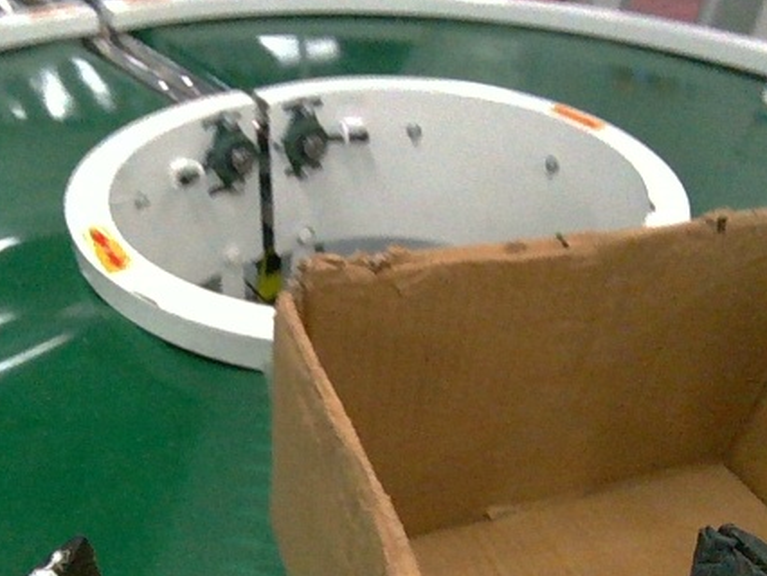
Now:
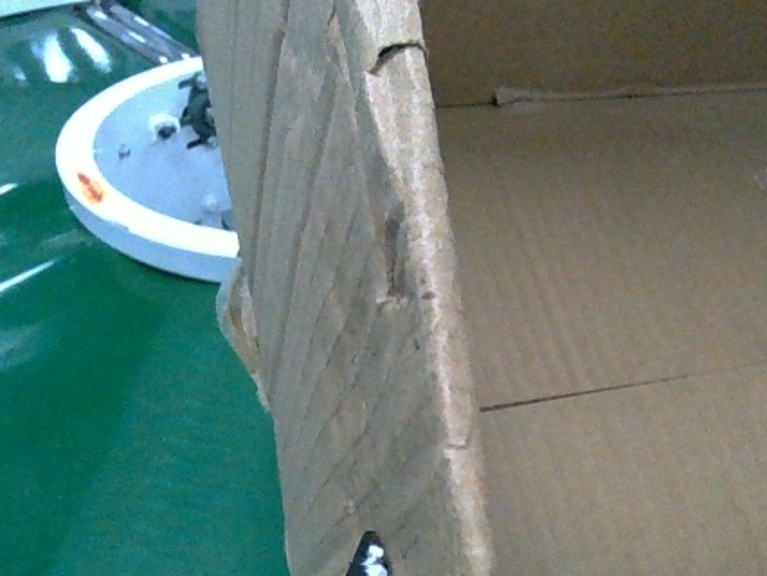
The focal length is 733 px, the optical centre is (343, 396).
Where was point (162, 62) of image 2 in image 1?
[179, 97]
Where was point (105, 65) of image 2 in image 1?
[113, 100]
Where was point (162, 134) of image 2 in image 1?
[184, 180]
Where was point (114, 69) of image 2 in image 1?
[123, 104]
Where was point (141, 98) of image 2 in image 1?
[160, 140]
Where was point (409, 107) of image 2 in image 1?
moved
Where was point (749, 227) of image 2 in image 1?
out of view
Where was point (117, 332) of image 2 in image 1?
[144, 436]
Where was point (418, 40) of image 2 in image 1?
moved
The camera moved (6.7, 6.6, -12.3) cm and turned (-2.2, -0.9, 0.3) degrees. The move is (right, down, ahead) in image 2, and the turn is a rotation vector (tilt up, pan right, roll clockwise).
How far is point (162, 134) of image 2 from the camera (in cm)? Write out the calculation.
Same point in image 1: (184, 180)
Lens distortion: small
With the camera's turn undone = (184, 180) rotated by (2.2, 0.9, -0.3) degrees = (193, 151)
Disparity in x = 193 - 162 = 31 px
Pixels from centre = 193 - 343 = -150 px
Depth = (focal length × move right - pixels from centre × move ahead) / disparity = (733 × 6.7 - (-150) × (-12.3)) / 31 = (4911.1 - 1845) / 31 = 3066.1 / 31 = 98.9 cm
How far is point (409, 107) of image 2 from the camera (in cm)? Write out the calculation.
Same point in image 1: it moved, so can't triangulate
Estimated depth ≈ 7.8 cm
